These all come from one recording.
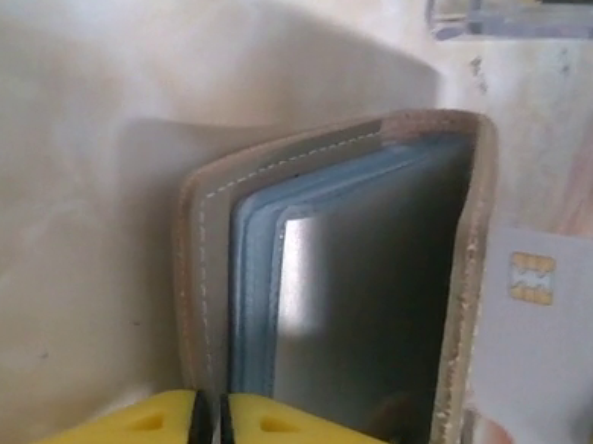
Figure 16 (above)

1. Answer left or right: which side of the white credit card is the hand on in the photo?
left
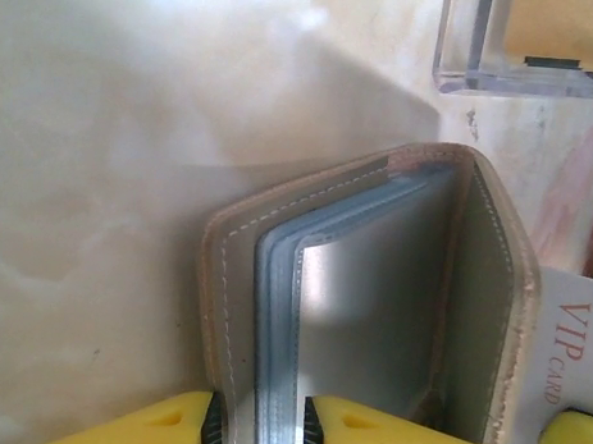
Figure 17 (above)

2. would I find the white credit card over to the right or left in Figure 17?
right
